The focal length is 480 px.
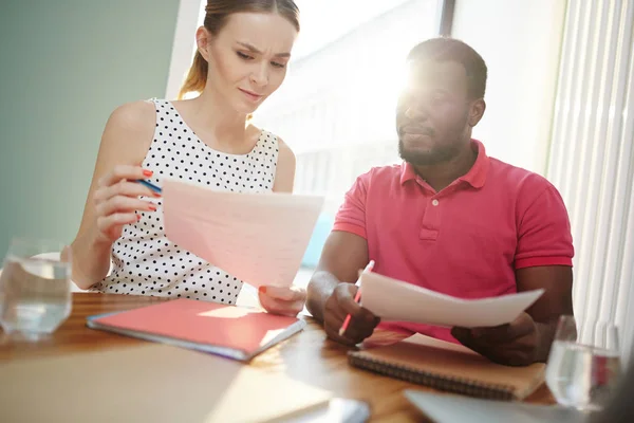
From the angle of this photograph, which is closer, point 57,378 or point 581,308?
point 57,378

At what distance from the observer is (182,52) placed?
2188 mm

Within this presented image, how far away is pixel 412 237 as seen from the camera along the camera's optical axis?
133 centimetres

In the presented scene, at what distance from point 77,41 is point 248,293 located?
1.53 meters

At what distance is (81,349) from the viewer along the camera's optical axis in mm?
583

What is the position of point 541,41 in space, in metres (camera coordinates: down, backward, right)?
(-0.94, -2.70, 1.25)

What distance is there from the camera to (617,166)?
235 centimetres

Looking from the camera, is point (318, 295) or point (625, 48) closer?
point (318, 295)

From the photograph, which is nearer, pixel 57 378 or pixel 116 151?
pixel 57 378

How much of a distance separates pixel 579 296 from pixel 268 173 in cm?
184

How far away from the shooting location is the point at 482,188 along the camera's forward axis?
1.30 metres

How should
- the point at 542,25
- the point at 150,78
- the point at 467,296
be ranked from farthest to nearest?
the point at 542,25 > the point at 150,78 > the point at 467,296

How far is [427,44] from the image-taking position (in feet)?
4.82

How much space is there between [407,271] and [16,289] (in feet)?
3.17

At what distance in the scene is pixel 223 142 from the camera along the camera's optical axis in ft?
4.64

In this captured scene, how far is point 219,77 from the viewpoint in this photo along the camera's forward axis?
1.33m

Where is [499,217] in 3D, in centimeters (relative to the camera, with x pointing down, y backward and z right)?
(2, -126, 48)

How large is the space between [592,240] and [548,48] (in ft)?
3.53

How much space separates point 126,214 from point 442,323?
57cm

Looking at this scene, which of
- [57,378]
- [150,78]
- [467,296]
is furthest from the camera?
[150,78]

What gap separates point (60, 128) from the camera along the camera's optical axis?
1.99 meters

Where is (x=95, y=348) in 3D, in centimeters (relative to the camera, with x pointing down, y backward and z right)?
(17, -59, -27)

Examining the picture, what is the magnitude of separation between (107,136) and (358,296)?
0.83 metres
